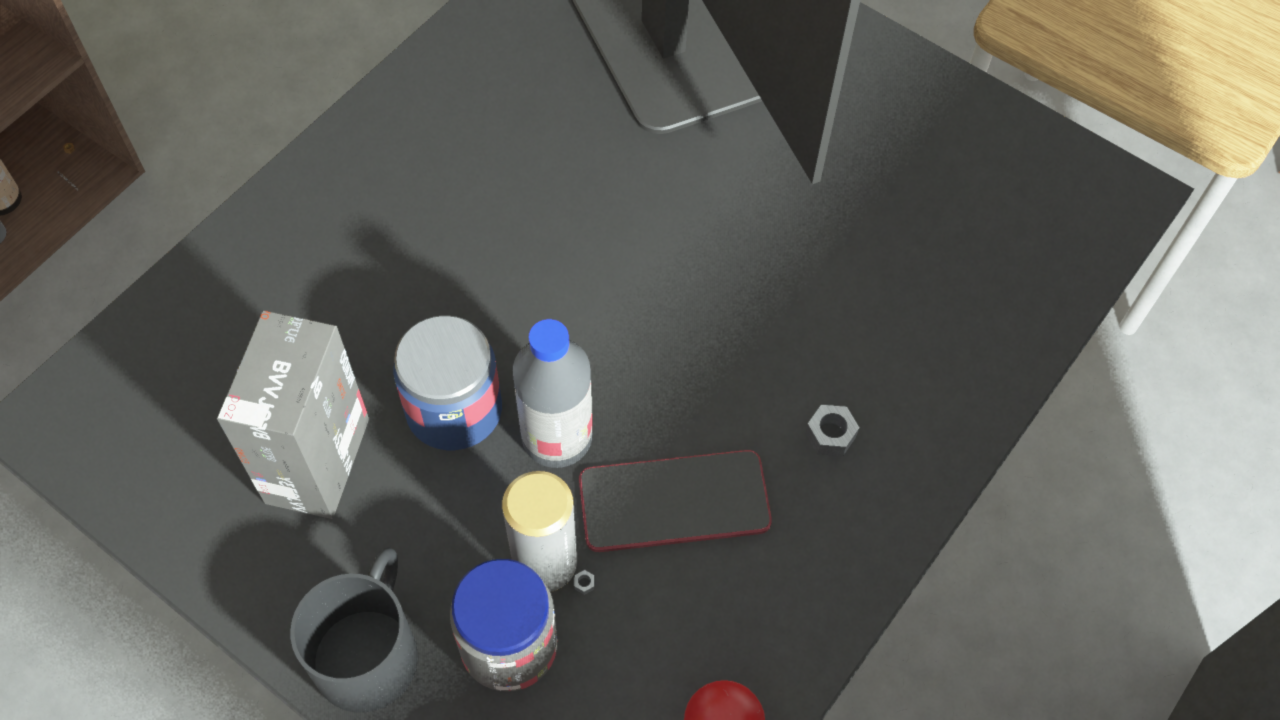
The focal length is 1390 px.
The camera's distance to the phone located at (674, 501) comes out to 118.0cm.
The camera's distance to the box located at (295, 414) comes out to 103.9cm.
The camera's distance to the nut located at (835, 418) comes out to 121.7cm.
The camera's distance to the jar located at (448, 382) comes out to 112.8cm.
